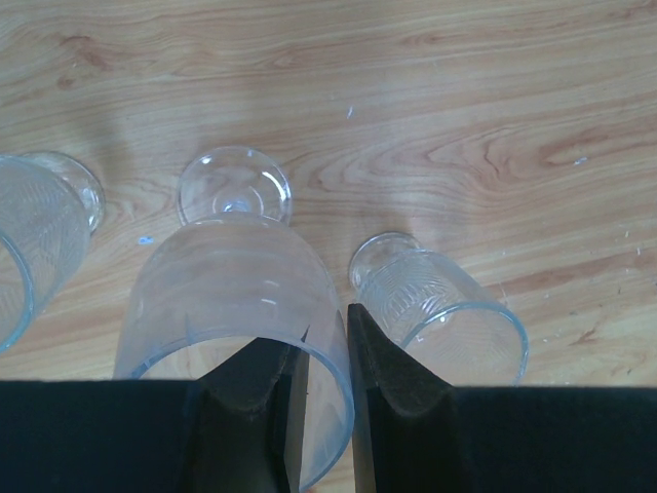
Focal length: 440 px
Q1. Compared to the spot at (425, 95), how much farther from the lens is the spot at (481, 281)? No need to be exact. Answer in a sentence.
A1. The extra depth of the spot at (481, 281) over the spot at (425, 95) is 0.05 m.

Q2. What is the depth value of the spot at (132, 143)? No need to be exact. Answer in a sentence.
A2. From where the picture was taken, the spot at (132, 143) is about 0.25 m away.

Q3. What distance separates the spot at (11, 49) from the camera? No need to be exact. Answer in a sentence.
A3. The spot at (11, 49) appears at a camera distance of 0.22 m.

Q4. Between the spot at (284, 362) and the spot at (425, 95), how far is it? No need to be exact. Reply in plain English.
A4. Straight-line distance, the spot at (425, 95) to the spot at (284, 362): 0.22 m.

